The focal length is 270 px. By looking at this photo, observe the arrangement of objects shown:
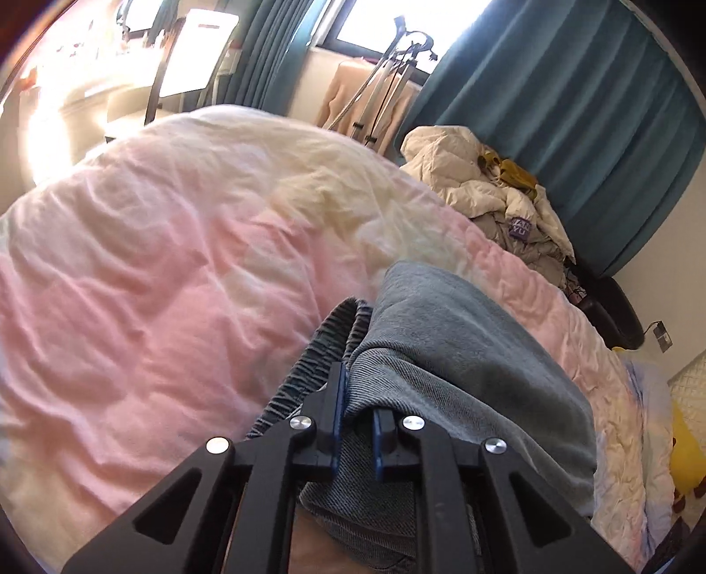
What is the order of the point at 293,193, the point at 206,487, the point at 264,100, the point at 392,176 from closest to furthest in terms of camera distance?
the point at 206,487 → the point at 293,193 → the point at 392,176 → the point at 264,100

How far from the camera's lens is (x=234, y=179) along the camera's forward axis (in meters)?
0.261

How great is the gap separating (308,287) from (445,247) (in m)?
0.230

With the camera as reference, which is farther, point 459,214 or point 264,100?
point 264,100

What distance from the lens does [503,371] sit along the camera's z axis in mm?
151

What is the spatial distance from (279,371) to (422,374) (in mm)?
96

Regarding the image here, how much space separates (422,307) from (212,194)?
0.232 meters

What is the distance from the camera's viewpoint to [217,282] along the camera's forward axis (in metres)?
0.187

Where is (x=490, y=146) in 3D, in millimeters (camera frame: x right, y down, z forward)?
(697, -786, 1071)

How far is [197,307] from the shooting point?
165mm

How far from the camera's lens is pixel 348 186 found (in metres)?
0.320

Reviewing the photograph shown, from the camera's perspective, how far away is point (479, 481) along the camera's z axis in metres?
0.060

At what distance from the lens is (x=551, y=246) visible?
2.831 ft

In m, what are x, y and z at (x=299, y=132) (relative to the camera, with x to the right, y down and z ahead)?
(-0.083, -0.268, 0.361)

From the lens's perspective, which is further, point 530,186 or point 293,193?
point 530,186

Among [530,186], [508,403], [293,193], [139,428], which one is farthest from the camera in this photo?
[530,186]

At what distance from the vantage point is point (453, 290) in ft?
0.614

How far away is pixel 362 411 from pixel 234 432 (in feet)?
0.275

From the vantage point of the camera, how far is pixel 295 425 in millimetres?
79

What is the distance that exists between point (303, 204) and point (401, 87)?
970mm

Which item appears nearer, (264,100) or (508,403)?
(508,403)

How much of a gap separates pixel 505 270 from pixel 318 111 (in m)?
1.214

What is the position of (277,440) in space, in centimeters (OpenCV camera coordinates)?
(-2.2, 4.1, 7.1)
